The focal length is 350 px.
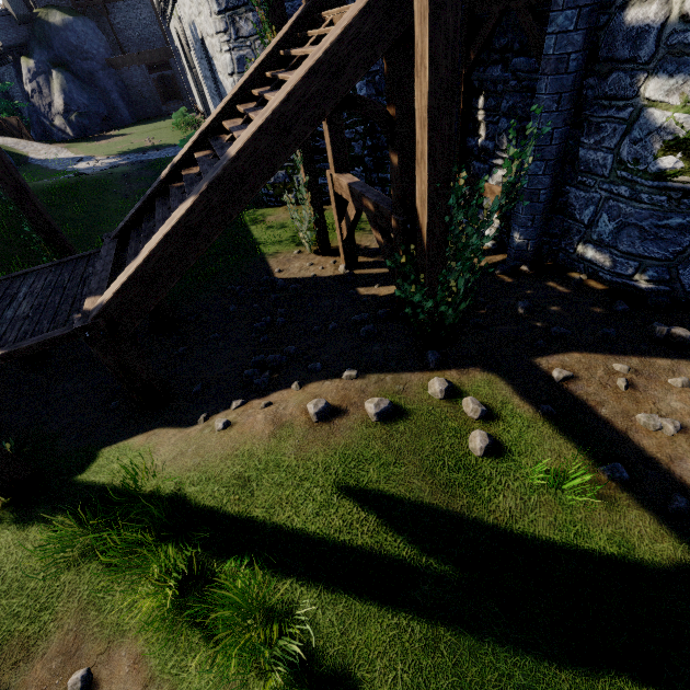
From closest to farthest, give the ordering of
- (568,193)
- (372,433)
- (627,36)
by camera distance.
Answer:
(372,433) < (627,36) < (568,193)

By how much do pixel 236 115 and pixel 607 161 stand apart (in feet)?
21.2

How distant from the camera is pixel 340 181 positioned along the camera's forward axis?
770 centimetres

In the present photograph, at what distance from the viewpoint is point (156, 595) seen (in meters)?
3.40

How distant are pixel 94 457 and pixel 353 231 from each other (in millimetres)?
6863

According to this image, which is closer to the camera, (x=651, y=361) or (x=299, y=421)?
(x=299, y=421)

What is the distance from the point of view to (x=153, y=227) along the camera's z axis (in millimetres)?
6270

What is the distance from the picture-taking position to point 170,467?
4258mm

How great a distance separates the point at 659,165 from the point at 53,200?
808 inches

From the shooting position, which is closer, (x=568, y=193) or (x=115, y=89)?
(x=568, y=193)

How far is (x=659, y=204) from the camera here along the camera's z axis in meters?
5.24

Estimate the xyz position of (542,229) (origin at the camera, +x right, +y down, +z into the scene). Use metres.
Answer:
(3.96, -2.31, 6.99)

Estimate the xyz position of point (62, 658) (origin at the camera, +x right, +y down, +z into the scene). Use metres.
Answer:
(-2.61, 2.91, 3.27)

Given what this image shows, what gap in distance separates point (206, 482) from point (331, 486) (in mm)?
1435

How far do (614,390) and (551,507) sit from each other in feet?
6.41

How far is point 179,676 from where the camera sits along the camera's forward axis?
3.05m

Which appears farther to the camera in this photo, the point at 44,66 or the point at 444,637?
the point at 44,66

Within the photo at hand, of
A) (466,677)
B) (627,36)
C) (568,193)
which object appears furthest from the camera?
(568,193)

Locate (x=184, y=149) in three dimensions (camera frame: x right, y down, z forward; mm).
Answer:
(-3022, -3684, 6599)

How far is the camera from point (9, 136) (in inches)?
1410

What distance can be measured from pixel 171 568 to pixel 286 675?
1.48m

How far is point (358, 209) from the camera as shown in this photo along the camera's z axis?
7486mm

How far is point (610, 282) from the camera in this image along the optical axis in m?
6.32
